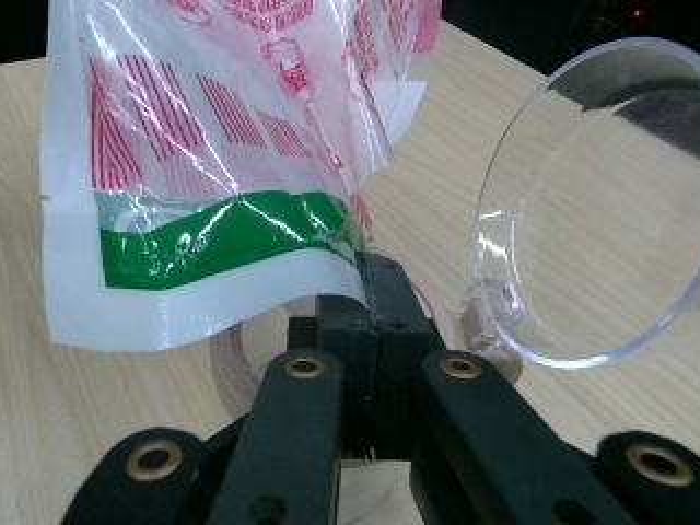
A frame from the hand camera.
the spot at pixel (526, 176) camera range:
15.4cm.
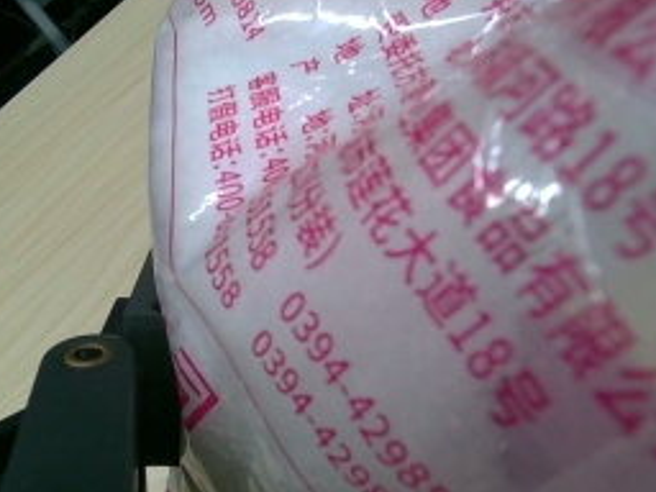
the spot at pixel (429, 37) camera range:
7.9cm.
